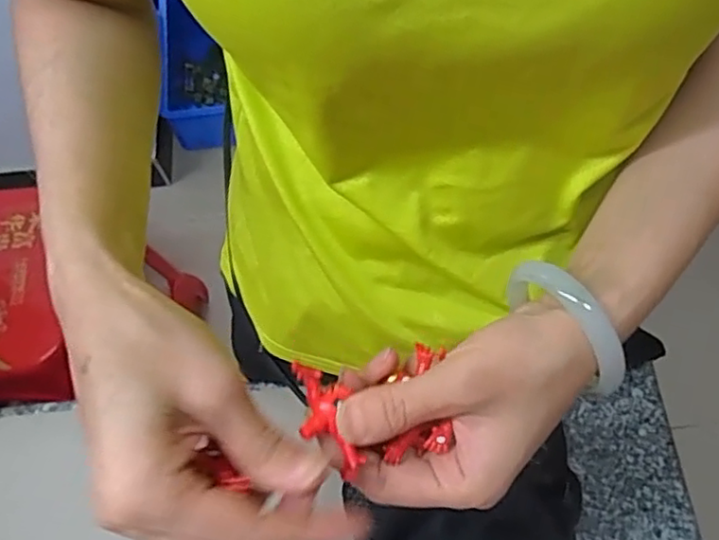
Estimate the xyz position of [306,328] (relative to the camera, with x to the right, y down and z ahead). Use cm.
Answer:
(-3.3, 3.7, 40.2)

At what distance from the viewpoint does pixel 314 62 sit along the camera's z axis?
9.37 inches

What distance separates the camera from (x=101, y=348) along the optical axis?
232mm

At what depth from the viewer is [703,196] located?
280 mm

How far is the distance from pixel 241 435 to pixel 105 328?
0.062 m

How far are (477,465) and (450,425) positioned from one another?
0.019 metres

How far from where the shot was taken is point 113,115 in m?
0.331

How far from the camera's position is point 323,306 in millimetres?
384

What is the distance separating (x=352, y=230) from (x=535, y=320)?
14.0 centimetres

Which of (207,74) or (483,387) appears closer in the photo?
(483,387)

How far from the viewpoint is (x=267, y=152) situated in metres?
0.352

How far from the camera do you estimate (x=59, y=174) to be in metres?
0.282

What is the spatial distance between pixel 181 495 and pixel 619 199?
0.240m

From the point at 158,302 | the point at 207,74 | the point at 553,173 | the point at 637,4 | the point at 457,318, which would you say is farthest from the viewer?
the point at 207,74

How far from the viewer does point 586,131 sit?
292 mm

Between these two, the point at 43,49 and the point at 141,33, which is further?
the point at 141,33

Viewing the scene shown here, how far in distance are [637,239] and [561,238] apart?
0.088m

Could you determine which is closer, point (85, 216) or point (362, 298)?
point (85, 216)

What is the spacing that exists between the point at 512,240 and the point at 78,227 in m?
0.218

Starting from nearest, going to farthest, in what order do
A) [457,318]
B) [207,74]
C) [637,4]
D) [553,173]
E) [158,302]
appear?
[637,4]
[158,302]
[553,173]
[457,318]
[207,74]

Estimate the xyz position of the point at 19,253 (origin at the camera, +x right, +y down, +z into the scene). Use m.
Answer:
(-0.490, -0.024, 0.954)

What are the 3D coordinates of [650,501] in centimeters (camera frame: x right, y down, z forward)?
(26.4, 21.0, 55.3)

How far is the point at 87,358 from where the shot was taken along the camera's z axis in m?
0.232
